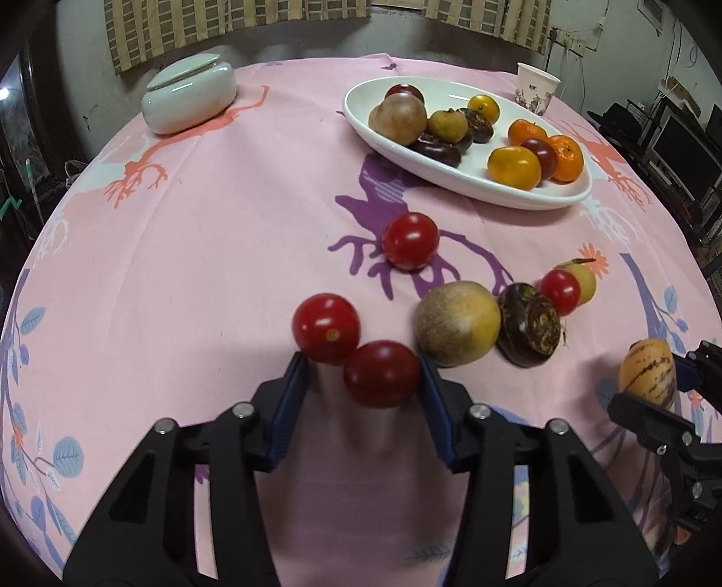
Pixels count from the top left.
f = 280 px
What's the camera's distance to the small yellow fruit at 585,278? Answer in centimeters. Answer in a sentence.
The distance between the lens and the small yellow fruit at 585,278 is 13.4 centimeters.

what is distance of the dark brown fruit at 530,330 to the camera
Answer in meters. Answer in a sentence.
The dark brown fruit at 530,330 has a depth from the camera of 0.114 meters.

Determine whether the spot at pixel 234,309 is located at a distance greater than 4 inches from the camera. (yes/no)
Yes

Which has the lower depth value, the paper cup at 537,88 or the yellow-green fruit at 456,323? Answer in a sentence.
Depth-wise, of the paper cup at 537,88 and the yellow-green fruit at 456,323, the nearer is the yellow-green fruit.

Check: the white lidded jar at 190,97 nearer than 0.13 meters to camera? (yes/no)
No

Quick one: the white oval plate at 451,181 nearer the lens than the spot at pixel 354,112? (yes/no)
Yes

